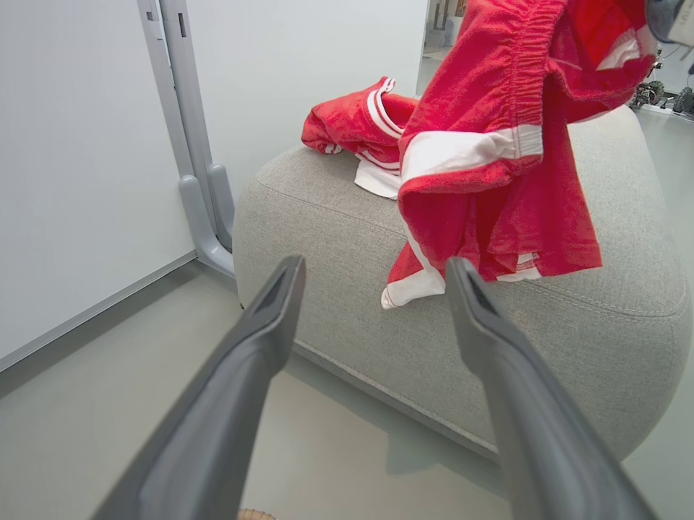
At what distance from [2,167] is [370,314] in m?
0.504

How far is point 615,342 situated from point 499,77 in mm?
250

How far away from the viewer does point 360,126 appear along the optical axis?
0.375 meters

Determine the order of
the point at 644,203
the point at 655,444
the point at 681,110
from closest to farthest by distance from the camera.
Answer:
the point at 644,203
the point at 655,444
the point at 681,110

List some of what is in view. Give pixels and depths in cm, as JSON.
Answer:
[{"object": "grey post", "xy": [188, 144], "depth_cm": 67.0}, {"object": "seat", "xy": [350, 216], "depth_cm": 39.9}]

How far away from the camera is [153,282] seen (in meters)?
0.774

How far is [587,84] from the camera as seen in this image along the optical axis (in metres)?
0.189

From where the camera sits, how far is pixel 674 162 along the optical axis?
5.553 ft

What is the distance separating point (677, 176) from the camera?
1.527 m

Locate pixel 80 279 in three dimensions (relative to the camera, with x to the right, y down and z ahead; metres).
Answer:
(-0.431, 0.031, 0.582)

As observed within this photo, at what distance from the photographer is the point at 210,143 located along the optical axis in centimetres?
70.0

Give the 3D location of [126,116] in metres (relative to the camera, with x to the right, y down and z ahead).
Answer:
(-0.344, -0.225, 0.552)

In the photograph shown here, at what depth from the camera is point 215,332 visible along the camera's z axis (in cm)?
67.5

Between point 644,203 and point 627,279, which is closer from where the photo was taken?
point 627,279

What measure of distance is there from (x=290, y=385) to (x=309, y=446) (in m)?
0.106

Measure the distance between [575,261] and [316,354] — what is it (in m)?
0.365

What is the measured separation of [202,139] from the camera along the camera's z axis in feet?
2.230

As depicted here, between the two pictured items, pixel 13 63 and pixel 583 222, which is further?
pixel 13 63
